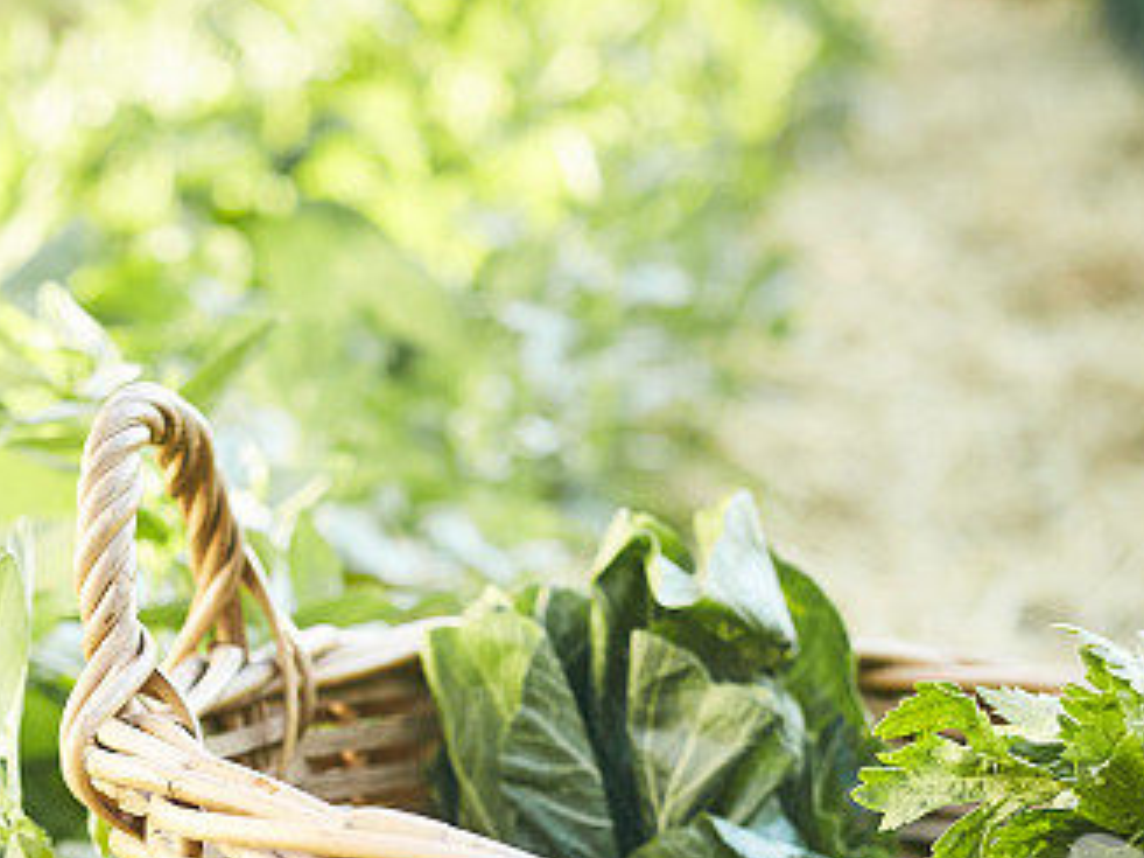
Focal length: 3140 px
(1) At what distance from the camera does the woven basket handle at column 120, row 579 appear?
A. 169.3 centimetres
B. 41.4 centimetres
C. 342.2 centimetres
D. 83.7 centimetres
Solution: D
